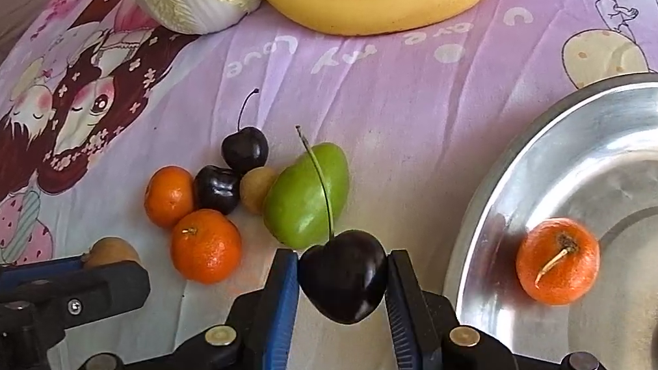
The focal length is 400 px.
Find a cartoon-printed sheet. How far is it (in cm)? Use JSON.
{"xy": [103, 97], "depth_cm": 32.2}
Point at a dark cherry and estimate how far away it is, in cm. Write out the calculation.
Pixel: (216, 185)
Endpoints: (193, 183), (239, 194)
Size in pixels = sqrt((239 - 193)^2 + (194 - 183)^2) = 47 px
Actual size ≈ 2.8 cm
Distance = focal length * actual size / size in pixels = 400 * 2.8 / 47 = 23.8 cm
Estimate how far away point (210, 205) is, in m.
0.221
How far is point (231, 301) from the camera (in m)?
0.201
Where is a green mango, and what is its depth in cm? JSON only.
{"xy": [295, 203], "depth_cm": 18.9}
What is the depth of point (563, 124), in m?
0.166
